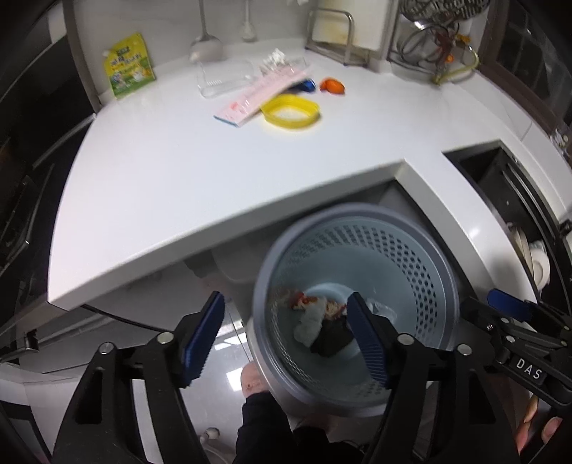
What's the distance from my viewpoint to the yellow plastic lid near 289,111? 276 mm
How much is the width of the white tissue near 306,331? 45 mm
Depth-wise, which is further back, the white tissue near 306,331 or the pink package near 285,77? the white tissue
